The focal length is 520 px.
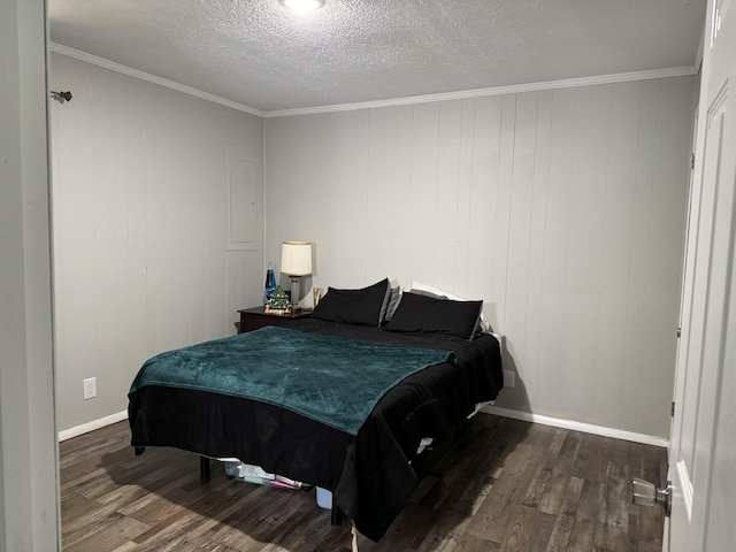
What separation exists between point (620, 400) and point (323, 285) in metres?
2.57

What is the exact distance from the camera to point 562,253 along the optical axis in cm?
377

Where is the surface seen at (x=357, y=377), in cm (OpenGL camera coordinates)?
(-6, -51, -264)

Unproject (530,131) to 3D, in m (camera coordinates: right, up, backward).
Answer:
(1.19, 1.06, -3.83)

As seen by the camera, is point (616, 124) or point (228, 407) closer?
point (228, 407)

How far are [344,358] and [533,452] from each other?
1410 mm

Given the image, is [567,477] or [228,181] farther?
[228,181]

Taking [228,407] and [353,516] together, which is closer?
[353,516]

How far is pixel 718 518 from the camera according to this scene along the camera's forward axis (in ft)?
1.84

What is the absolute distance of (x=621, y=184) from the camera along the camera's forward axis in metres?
3.57

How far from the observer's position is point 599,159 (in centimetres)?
363

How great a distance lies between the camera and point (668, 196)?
3438 mm

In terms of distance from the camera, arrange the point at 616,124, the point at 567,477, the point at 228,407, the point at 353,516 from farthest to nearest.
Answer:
the point at 616,124 > the point at 567,477 > the point at 228,407 > the point at 353,516

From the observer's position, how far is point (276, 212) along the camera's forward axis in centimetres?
496

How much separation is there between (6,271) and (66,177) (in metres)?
3.30

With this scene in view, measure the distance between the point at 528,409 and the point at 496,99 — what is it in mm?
2358

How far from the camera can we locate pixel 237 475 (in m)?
2.88

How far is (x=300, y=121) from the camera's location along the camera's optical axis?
4.78m

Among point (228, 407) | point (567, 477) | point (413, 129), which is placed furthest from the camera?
point (413, 129)

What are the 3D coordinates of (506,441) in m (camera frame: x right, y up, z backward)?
(0.94, -1.12, -3.55)

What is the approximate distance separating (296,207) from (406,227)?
1133mm

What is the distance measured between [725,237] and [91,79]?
378cm

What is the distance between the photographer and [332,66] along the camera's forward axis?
3.47 metres
